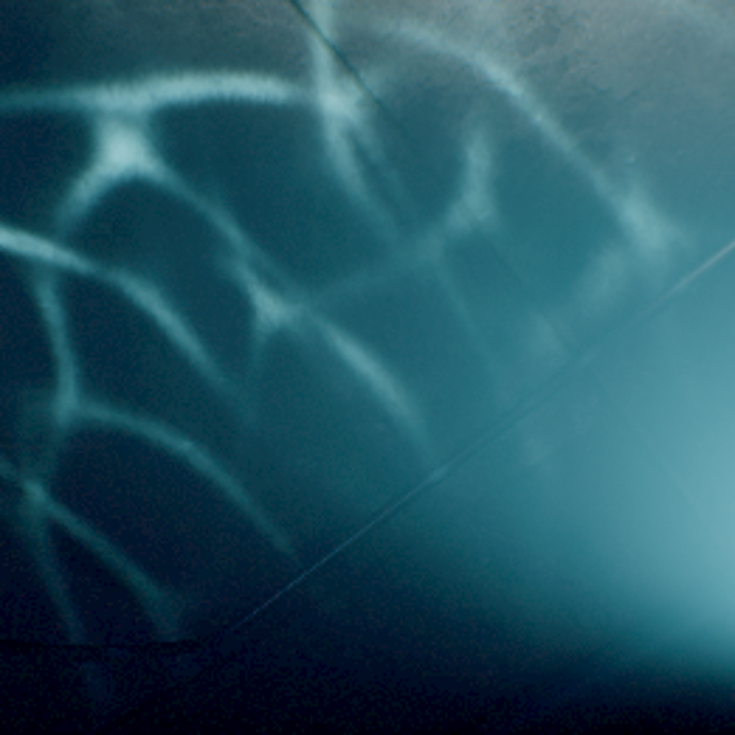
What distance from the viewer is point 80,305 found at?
262cm

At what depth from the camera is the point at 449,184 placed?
2706mm

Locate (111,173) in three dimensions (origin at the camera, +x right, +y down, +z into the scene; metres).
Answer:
(-0.70, -0.51, 2.52)

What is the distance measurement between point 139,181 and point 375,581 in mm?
1356

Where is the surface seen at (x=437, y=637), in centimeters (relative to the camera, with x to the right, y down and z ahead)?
(22, 84, 271)

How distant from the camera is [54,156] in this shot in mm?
2462

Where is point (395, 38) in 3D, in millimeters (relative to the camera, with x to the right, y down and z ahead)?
(64, -837, 2553)

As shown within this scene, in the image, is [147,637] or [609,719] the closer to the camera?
[609,719]

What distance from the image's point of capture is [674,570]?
2.65m

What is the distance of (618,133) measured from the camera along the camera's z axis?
264cm

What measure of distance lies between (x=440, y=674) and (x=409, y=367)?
945mm

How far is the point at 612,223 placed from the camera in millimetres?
2694

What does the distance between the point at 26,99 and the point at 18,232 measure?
343mm

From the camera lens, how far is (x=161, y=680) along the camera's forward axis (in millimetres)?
2762

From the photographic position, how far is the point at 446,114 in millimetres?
2639

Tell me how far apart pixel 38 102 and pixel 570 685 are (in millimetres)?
2136

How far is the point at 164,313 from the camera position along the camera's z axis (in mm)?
2675

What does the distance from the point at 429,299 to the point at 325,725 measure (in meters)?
1.35

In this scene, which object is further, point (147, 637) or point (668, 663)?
point (147, 637)

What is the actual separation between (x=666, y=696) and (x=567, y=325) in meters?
1.13
